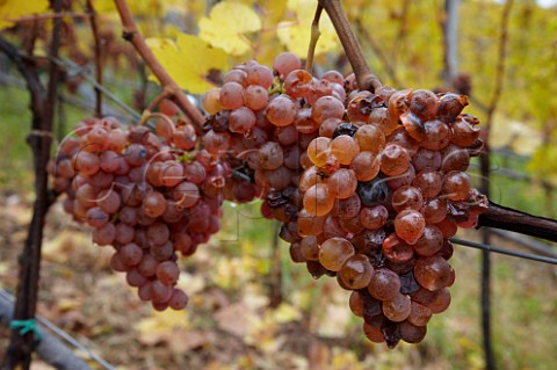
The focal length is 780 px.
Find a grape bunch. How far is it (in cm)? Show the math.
Pixel: (354, 182)
Opposite edges: (233, 69), (454, 280)
Size in the image = sqrt((454 - 233)^2 + (280 - 69)^2) = 306 px
Physical size ≈ 13.0 cm
Depth = focal length * physical size / size in the image = 780 * 13.0 / 306 = 33.1 cm
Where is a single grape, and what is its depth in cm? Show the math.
Pixel: (335, 253)
Opposite edges: (323, 265), (348, 241)
Size in the image = sqrt((348 - 323)^2 + (265 - 241)^2) = 35 px
Physical size ≈ 1.5 cm
Depth = focal length * physical size / size in the image = 780 * 1.5 / 35 = 33.4 cm
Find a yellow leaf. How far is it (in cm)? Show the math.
Pixel: (188, 60)
Opposite edges: (147, 42), (223, 69)
Size in the image = sqrt((223 - 147)^2 + (69 - 42)^2) = 81 px
Physical size ≈ 5.2 cm
Depth = focal length * physical size / size in the image = 780 * 5.2 / 81 = 50.1 cm
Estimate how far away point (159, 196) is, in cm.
43.5
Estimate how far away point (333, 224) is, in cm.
34.1
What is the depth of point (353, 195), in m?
0.33
